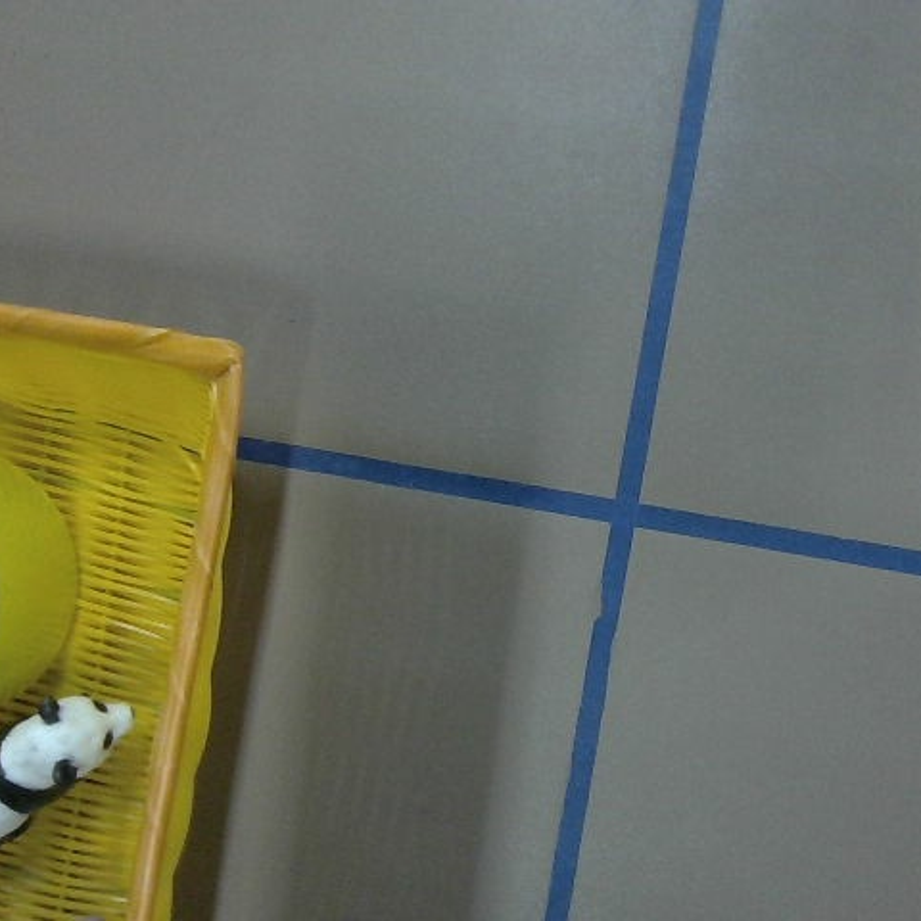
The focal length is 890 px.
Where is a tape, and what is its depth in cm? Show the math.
Location: (14, 551)
Endpoints: (15, 467), (15, 695)
Span in the image = 695 - 467 = 228 px
Actual span ~ 9.4 cm
Depth = focal length * actual span / span in the image = 890 * 9.4 / 228 = 36.7 cm
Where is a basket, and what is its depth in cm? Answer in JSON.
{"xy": [116, 413], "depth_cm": 36.8}
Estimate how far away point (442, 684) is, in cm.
37.8
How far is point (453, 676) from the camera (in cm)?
37.8
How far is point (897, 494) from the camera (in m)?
0.37
